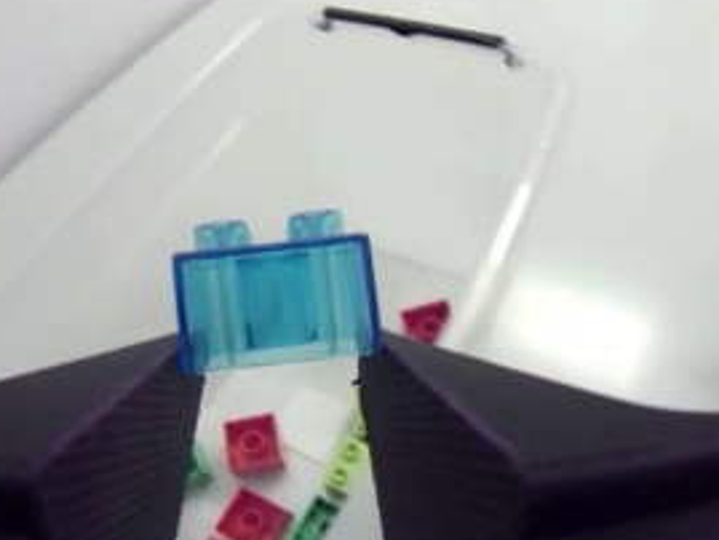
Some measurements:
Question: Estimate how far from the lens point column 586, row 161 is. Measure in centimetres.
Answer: 47.2 cm

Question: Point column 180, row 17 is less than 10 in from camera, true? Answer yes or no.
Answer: no

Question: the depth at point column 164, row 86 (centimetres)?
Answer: 59.7 cm

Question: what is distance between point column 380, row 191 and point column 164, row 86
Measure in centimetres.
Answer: 28.6 cm

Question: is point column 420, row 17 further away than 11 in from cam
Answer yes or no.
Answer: yes

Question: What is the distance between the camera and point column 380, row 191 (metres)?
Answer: 0.475 m

